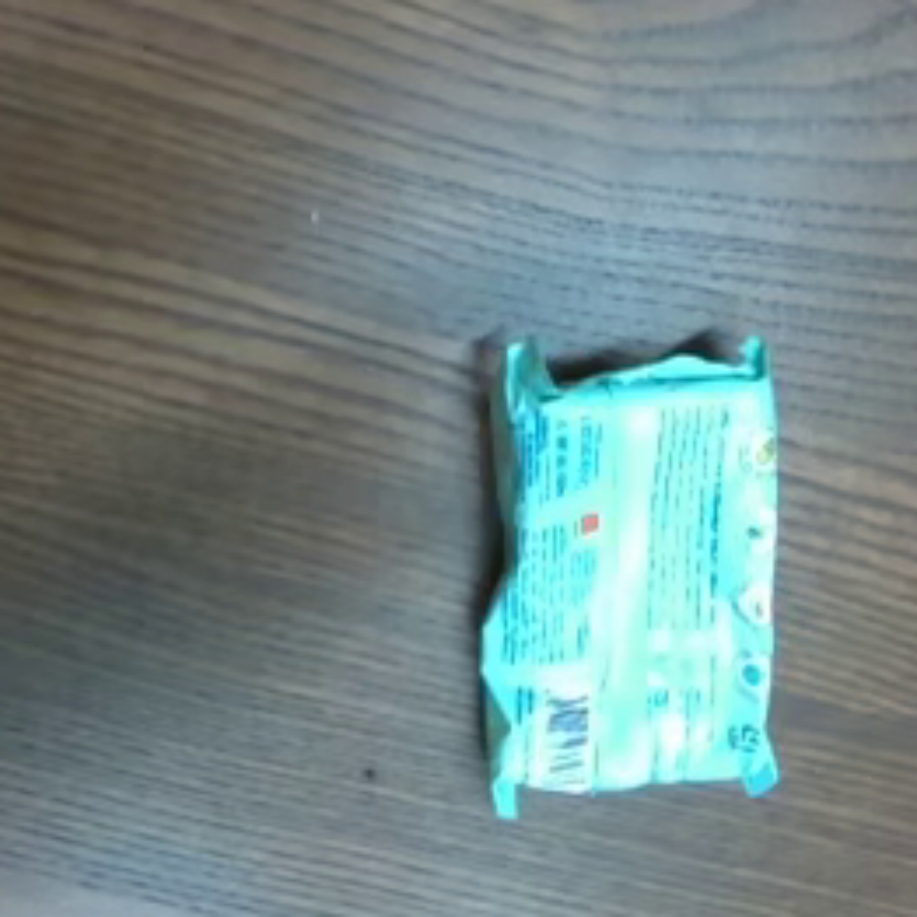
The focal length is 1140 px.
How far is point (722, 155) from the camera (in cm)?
30.9
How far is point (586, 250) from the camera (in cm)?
30.5
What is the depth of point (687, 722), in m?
0.29
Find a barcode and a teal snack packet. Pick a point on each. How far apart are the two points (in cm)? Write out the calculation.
Barcode: pixel (568, 764), depth: about 29.2 cm
Teal snack packet: pixel (631, 617), depth: about 28.5 cm
Difference across the image: about 4.3 cm
Depth difference = 29.2 - 28.5 = 0.7 cm
Distance = sqrt(difference across the image^2 + depth difference^2) = sqrt(4.3^2 + 0.7^2) = 4.4 cm
